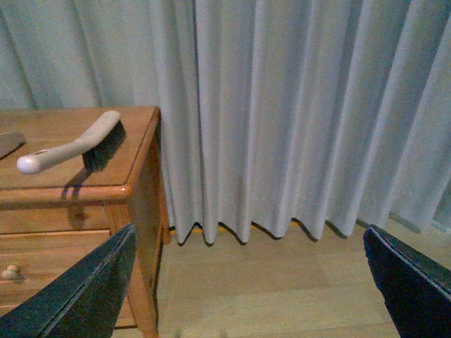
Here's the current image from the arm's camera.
Would moving the gripper 400 millimeters in its pointing direction leave it still before the brush located at (x=70, y=148)?
A) Yes
B) No

B

Must the end effector translate rightward to align with the brush located at (x=70, y=148)?
A) No
B) Yes

A

